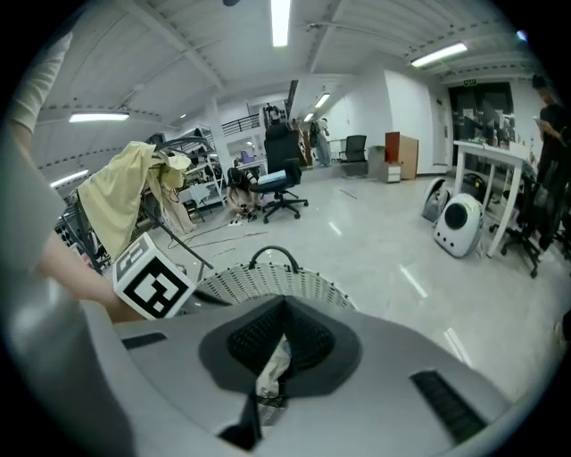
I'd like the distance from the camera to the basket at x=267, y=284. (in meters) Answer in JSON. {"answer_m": 0.39}
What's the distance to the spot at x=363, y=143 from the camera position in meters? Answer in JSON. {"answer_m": 2.46}
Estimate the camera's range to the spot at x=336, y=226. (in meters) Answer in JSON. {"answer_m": 1.25}
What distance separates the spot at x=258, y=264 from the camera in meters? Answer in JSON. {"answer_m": 0.36}
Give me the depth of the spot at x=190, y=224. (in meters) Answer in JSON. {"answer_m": 2.04}
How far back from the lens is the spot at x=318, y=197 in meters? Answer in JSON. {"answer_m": 2.09}
